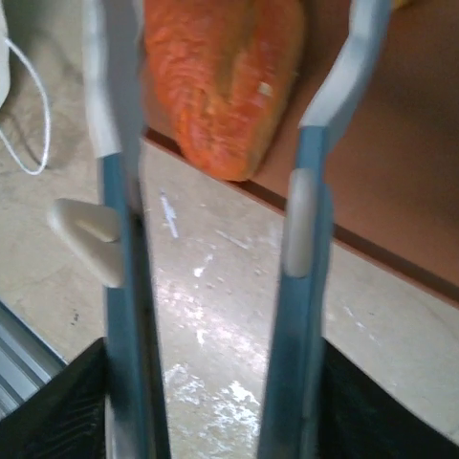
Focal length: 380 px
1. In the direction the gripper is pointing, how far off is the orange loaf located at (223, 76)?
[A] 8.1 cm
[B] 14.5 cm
B
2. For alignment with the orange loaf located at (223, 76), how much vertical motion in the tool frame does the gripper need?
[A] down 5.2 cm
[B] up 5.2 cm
B
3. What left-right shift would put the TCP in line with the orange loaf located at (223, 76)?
right 0.7 cm
